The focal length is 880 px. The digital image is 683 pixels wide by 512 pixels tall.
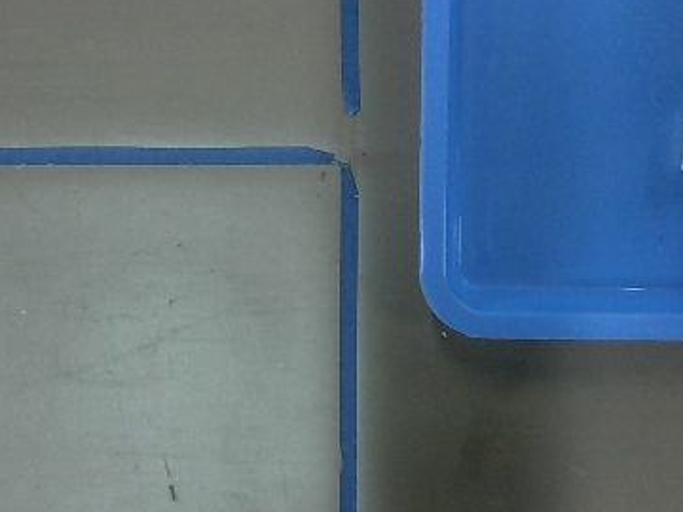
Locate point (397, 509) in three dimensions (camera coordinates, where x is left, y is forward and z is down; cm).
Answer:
(-3.3, 51.3, 14.7)

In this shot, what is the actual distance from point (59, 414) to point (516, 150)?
0.303 meters

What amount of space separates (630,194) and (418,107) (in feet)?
0.424

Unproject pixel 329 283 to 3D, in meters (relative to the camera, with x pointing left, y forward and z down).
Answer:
(0.007, 0.502, 0.016)

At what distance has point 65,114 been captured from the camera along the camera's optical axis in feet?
1.631

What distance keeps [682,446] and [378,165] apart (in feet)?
0.780

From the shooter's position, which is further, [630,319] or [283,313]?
[283,313]

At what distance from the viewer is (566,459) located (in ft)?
1.668

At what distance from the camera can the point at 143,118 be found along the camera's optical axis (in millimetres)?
497

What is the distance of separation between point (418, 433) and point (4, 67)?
31.5 cm

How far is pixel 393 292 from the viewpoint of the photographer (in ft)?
1.648

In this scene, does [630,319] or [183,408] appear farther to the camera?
[183,408]

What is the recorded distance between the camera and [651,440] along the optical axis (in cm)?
50.6

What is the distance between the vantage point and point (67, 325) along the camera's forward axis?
0.507 metres

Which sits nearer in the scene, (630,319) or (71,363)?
(630,319)

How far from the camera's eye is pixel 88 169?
1.638ft

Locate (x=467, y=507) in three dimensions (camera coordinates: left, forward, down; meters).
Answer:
(-0.073, 0.512, 0.146)

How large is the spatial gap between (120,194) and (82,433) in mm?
141

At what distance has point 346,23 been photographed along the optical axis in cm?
49.0

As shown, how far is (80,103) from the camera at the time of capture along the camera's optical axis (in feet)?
1.629

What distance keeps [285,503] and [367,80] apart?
9.79 inches
